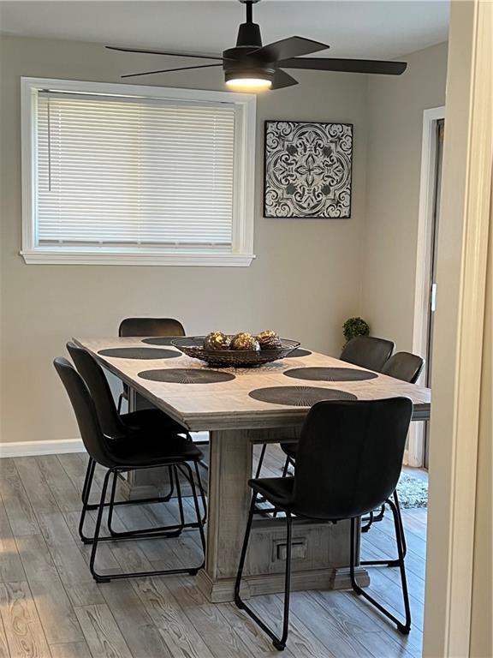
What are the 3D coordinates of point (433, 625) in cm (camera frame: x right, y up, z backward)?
(44, -69, -195)

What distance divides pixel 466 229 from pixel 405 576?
1748 mm

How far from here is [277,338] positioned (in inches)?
162

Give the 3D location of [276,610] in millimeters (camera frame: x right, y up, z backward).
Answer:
(115, -1066, -3168)

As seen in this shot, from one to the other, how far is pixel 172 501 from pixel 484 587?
8.92 ft

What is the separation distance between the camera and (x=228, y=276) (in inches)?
225

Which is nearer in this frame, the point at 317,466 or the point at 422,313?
the point at 317,466

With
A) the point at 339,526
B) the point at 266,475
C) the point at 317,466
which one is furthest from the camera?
the point at 266,475

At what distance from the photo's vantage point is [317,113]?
581 cm

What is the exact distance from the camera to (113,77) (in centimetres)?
529

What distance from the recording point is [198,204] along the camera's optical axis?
568 cm

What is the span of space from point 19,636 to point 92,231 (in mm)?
3074

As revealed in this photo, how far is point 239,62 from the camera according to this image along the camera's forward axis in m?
3.58

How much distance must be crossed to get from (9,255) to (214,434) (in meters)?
2.56

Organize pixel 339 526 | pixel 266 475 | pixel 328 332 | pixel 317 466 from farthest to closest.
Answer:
pixel 328 332
pixel 266 475
pixel 339 526
pixel 317 466

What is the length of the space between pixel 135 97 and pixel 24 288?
1.42 m

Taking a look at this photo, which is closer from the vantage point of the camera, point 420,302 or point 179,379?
point 179,379

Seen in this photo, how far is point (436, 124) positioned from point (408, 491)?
7.34 feet

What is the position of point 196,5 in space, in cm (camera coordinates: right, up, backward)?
(-26, 166, -428)

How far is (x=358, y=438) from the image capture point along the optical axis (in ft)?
9.12

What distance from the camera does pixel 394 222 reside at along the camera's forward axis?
561 cm

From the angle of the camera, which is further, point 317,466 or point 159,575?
point 159,575

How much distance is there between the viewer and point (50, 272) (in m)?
5.29
